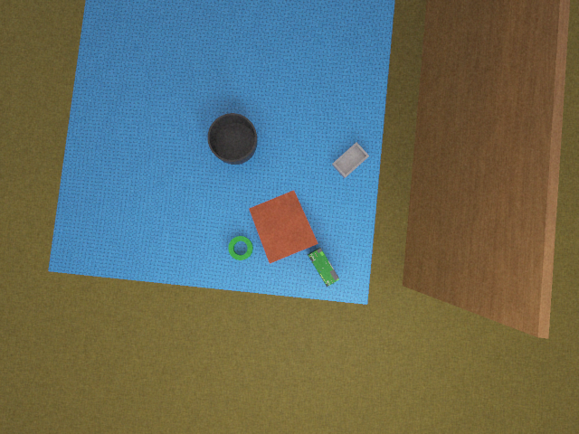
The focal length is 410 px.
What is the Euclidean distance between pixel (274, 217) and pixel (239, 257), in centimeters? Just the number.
12

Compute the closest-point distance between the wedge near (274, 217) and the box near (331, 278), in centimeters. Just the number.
1

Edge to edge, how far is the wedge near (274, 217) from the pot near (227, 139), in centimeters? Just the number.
10

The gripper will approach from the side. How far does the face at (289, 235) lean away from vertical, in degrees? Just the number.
65

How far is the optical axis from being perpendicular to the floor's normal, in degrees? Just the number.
86

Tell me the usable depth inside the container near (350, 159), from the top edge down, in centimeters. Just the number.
1

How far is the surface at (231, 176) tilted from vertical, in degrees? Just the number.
90

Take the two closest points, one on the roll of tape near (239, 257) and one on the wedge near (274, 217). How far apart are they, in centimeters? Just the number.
2

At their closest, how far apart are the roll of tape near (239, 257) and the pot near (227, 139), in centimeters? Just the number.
16

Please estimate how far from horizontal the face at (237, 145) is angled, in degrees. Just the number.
0

